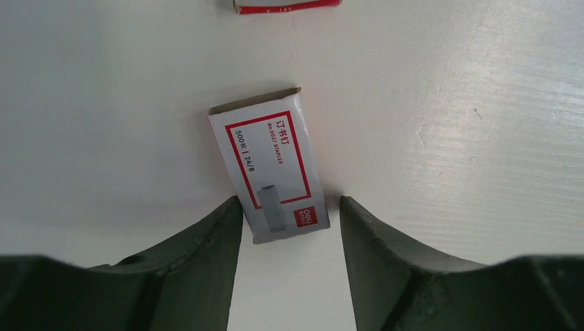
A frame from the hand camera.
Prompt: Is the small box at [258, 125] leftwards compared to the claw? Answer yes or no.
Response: Yes

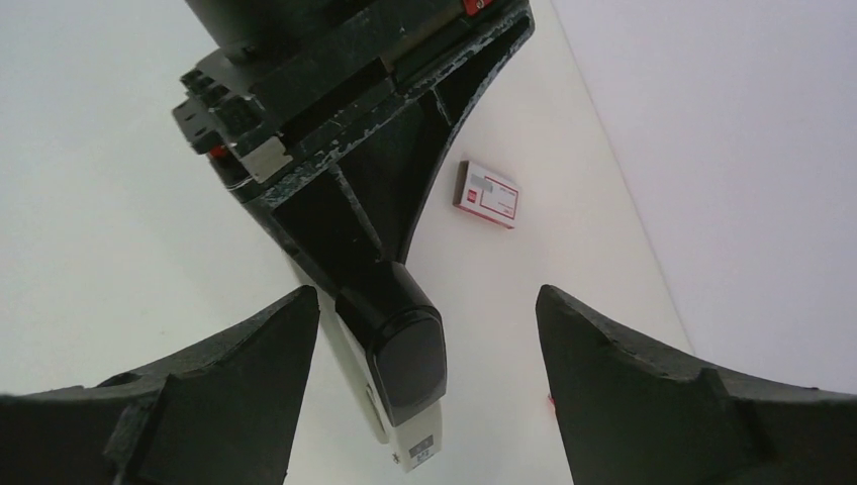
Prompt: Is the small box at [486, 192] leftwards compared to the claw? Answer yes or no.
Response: No

